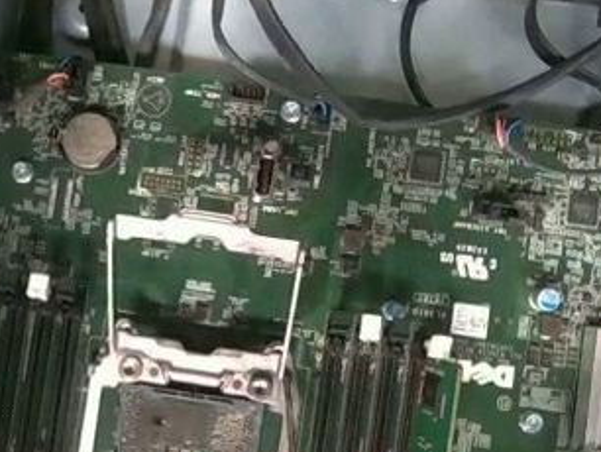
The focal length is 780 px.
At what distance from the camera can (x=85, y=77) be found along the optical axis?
283 mm

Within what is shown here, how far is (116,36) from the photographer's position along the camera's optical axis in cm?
29.6

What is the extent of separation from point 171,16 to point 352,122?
0.09m

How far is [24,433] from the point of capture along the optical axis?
0.27 metres

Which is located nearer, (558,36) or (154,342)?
(154,342)

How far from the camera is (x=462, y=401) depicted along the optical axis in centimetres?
28.2

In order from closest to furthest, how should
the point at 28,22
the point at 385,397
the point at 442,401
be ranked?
the point at 442,401 → the point at 385,397 → the point at 28,22

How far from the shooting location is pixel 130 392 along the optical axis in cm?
27.3

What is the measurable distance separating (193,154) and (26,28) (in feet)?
0.28

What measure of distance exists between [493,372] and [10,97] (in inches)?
7.92

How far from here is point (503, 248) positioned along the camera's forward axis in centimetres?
28.7

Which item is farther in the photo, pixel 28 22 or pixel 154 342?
pixel 28 22

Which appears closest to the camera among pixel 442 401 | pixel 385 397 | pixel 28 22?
pixel 442 401

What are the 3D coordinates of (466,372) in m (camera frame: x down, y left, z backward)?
(0.052, -0.059, -0.282)

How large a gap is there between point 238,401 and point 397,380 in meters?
0.06

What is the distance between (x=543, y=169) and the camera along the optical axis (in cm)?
28.9

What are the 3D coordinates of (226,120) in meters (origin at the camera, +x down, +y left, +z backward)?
(-0.038, 0.027, -0.286)

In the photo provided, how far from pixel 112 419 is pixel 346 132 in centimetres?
13.3

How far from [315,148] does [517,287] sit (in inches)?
3.48

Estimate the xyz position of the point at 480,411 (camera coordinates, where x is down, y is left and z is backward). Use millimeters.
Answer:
(66, -64, -282)

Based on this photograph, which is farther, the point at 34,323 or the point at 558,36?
the point at 558,36

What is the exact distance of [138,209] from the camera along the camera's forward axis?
28.1 centimetres

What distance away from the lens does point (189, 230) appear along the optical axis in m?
0.23
